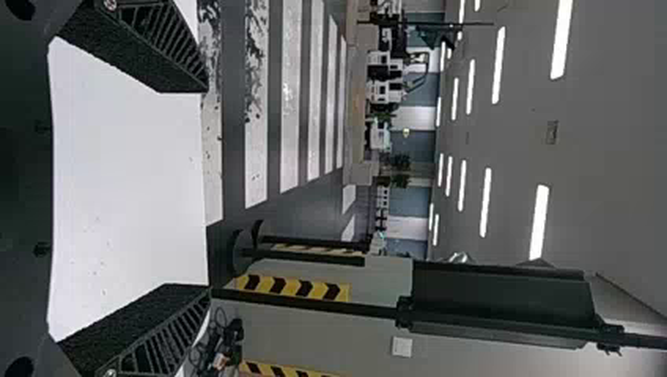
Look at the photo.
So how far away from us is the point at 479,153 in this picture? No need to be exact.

Depth: 6.88 m.

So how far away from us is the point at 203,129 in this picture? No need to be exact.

Depth: 1.89 m.

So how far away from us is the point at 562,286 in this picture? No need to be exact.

Depth: 1.41 m.

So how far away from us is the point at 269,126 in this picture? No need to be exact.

Depth: 2.85 m.

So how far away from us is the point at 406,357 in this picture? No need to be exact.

Depth: 2.23 m.

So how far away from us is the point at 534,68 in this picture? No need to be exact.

Depth: 4.27 m.

